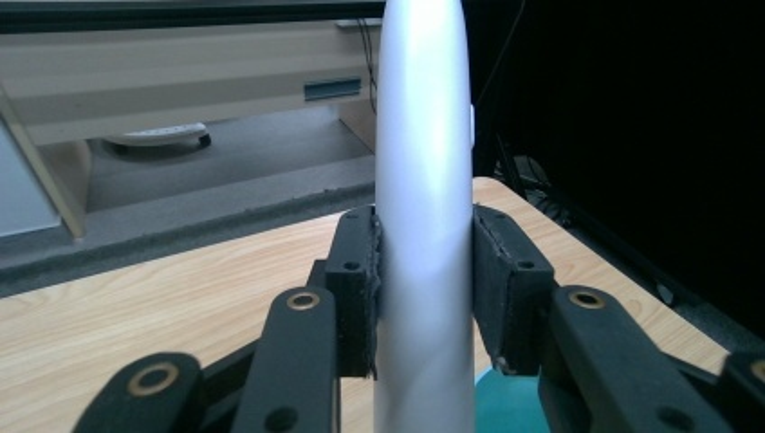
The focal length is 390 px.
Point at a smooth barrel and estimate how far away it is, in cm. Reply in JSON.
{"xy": [423, 385], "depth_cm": 8.9}
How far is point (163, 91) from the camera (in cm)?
112.9
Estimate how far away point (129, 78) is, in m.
1.074
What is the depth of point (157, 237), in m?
1.264
